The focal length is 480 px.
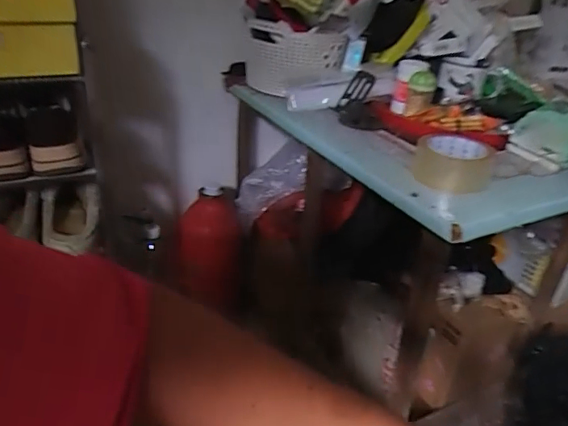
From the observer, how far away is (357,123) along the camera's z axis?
32.43 inches

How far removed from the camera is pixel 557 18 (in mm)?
1179

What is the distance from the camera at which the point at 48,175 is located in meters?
0.736

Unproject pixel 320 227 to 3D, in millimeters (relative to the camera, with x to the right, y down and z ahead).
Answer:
(82, 32, 1083)

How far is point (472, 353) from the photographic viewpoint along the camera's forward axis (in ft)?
3.163

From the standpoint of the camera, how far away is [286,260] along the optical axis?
1098 mm

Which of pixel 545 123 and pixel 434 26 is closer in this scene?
pixel 545 123

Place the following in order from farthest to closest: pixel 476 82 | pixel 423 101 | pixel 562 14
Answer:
pixel 562 14
pixel 476 82
pixel 423 101

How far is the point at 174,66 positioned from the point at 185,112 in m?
0.129

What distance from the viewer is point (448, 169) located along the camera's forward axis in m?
0.624

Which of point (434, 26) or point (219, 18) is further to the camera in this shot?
point (434, 26)

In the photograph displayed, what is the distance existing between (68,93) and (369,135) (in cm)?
47.6

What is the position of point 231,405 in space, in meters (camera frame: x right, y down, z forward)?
(-0.031, 0.114, 0.283)

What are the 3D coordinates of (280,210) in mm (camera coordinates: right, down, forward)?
(-8, -4, 1048)

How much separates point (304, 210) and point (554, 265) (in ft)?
1.619

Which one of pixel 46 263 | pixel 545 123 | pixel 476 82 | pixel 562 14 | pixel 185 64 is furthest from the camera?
pixel 562 14

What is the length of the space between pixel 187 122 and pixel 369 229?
20.12 inches

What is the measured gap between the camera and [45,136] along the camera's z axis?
72.9 centimetres

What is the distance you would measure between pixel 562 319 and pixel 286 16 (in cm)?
95.9

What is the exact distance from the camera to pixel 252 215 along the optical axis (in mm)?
1085

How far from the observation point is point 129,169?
1107 millimetres

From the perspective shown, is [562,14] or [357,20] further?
[562,14]

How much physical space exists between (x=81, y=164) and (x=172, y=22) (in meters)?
0.382
